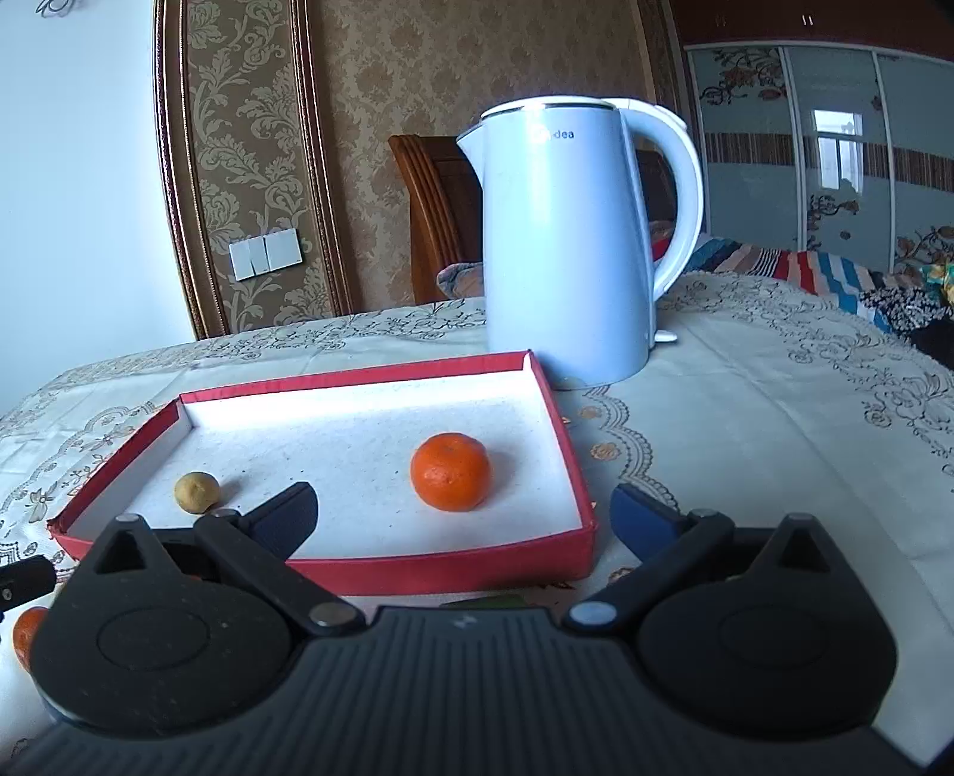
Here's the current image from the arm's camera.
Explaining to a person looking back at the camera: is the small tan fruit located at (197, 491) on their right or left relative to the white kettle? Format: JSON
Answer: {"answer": "right"}
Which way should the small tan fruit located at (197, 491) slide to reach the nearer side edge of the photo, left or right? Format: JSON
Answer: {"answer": "left"}
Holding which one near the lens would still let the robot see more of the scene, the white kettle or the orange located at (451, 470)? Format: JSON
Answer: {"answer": "the orange"}
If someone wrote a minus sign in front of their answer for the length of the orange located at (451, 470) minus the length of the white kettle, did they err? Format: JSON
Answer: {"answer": "no"}
